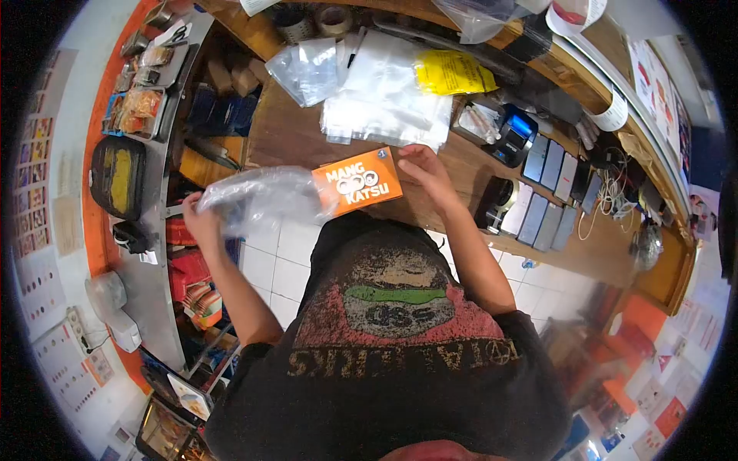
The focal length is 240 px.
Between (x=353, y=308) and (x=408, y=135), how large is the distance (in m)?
0.48

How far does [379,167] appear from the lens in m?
0.49

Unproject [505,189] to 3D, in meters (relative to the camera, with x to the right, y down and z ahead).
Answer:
(0.339, -0.091, 0.547)

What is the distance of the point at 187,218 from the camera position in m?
0.38

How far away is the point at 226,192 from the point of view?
15.69 inches

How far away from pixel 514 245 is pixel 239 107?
4.935ft

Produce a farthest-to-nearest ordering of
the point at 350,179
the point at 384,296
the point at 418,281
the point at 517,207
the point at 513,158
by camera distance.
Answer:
the point at 517,207
the point at 513,158
the point at 350,179
the point at 418,281
the point at 384,296

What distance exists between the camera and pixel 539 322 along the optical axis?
1795 millimetres

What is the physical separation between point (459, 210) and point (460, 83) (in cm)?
35.7

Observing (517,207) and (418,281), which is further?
(517,207)

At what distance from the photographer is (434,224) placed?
653 mm

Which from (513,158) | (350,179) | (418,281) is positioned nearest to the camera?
(418,281)

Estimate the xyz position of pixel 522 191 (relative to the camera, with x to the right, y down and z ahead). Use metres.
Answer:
(0.450, -0.103, 0.618)

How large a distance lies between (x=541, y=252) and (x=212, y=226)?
0.93 meters

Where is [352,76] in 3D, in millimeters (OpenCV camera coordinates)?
(-59, -378, 519)

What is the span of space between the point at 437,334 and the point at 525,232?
599 millimetres

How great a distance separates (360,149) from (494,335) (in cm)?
53.4

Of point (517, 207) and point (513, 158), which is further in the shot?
point (517, 207)

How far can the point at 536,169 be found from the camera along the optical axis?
0.60 meters

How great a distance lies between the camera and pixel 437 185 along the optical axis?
398 millimetres

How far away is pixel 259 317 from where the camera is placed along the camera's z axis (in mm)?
380

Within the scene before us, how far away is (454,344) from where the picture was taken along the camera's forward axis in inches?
8.05
